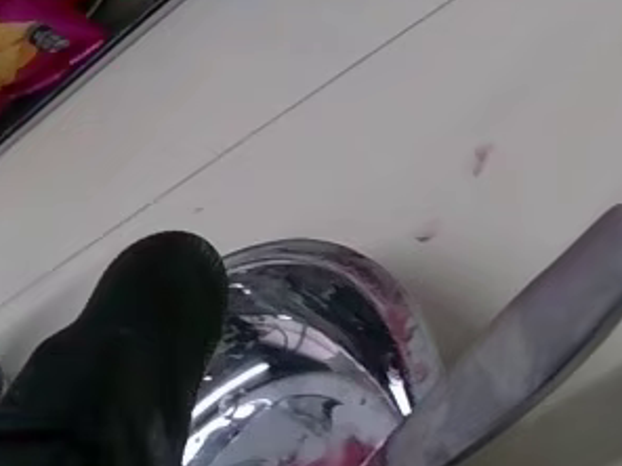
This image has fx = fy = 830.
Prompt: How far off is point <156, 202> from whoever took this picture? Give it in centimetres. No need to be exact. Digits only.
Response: 31

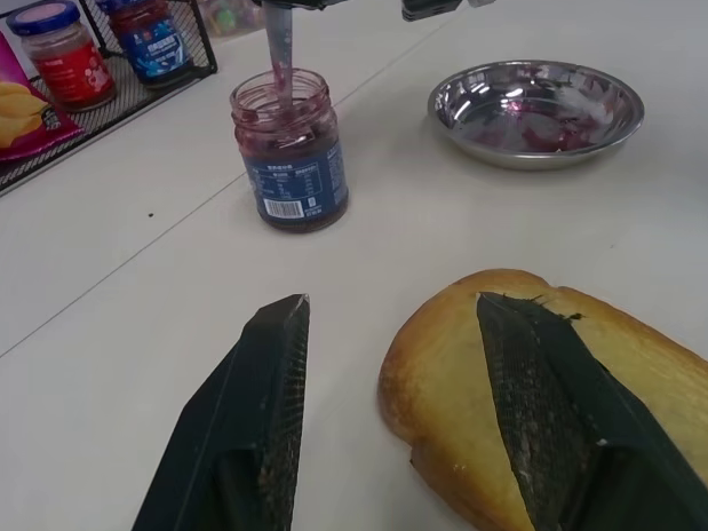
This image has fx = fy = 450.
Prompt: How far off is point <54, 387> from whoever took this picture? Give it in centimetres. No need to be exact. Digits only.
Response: 22

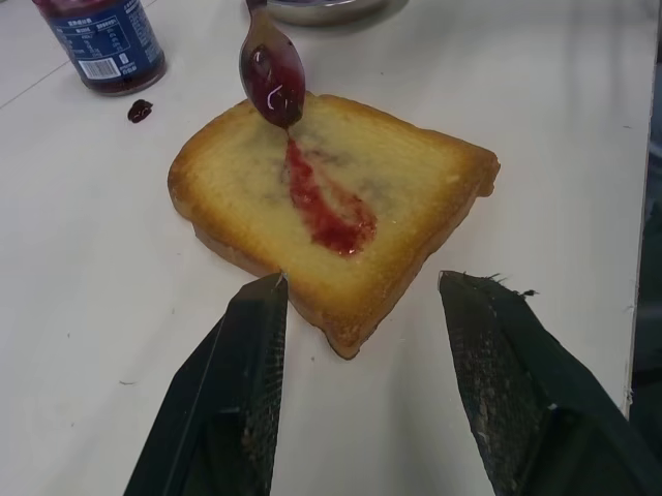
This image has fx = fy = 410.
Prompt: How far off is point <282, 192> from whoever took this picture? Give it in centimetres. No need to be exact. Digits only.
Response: 18

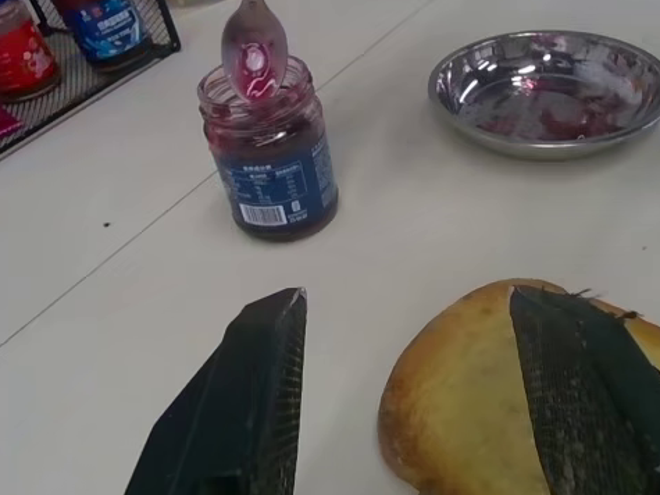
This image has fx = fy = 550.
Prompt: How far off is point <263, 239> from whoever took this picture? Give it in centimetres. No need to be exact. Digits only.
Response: 29

